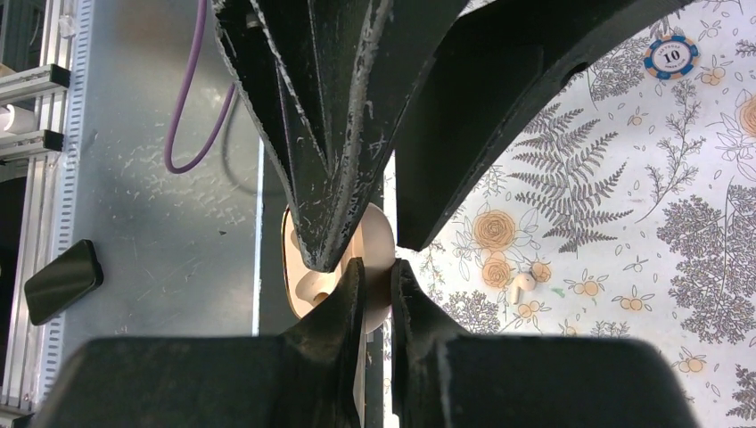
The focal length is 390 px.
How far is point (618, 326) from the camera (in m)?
0.332
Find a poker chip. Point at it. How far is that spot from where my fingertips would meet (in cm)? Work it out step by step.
Where the fingertips would meet: at (379, 265), depth ≈ 14.9 cm
Poker chip: at (669, 54), depth ≈ 33.8 cm
Forward = object depth − fingertip depth = 33.8 − 14.9 = 18.9 cm
Right of the fingertips ≈ 25.6 cm
Down from the fingertips ≈ -16.3 cm
Total distance = √(forward² + right² + down²) = √(18.9² + 25.6² + (-16.3)²) = 35.8 cm
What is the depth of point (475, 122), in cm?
11.4
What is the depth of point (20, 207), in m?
0.629
